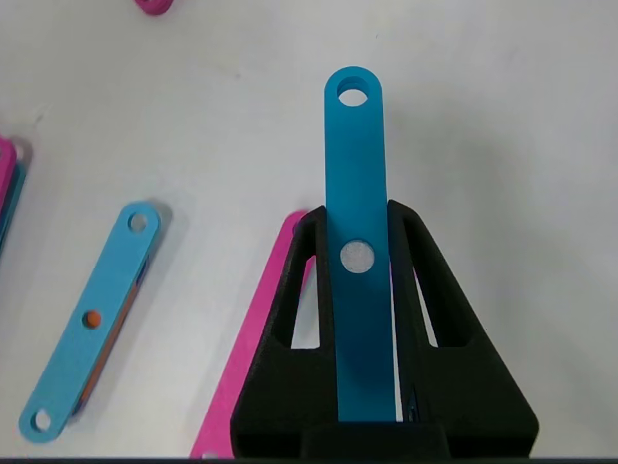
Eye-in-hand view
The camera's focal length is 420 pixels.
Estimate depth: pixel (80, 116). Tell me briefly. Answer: Roughly 0.222 m.
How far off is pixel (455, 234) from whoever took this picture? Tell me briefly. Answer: Approximately 0.200 m.
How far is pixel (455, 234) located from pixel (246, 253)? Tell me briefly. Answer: About 0.102 m apart.
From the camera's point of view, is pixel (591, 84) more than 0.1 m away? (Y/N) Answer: Y
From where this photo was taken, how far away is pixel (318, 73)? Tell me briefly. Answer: Approximately 0.215 m.
